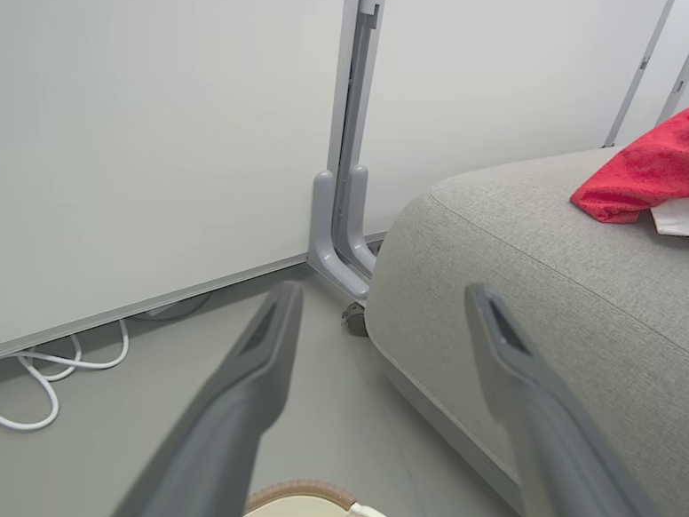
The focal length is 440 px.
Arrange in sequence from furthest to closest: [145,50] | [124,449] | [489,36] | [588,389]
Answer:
[489,36] → [124,449] → [145,50] → [588,389]

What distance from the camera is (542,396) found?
64mm

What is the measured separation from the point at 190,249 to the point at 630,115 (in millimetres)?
1407

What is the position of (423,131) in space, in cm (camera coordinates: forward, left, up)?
(85.2, -15.7, 25.1)

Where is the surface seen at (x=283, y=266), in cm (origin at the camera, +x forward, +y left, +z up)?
(82.0, 10.9, -1.6)

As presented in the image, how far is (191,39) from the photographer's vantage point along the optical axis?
53.7 cm

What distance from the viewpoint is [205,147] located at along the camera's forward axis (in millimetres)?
616

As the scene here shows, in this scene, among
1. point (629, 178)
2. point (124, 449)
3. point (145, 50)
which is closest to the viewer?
point (629, 178)

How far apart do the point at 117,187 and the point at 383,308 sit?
365 millimetres

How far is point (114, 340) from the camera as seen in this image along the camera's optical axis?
0.709 meters

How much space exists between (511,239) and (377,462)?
1.156 feet

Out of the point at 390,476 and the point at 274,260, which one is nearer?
the point at 390,476

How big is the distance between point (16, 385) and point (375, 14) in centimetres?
73.2

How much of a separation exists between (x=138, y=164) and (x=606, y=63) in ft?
3.847

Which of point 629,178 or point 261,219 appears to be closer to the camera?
point 629,178

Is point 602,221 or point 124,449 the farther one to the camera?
point 124,449

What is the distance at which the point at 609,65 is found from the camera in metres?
1.113

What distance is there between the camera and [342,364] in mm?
714

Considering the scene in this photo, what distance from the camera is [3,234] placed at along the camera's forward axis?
0.525 m

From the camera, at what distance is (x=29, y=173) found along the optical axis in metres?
0.511

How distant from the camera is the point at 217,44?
55.7 cm

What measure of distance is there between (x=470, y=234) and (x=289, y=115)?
1.186ft

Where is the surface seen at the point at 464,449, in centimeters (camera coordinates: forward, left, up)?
(50.8, -14.6, -23.2)
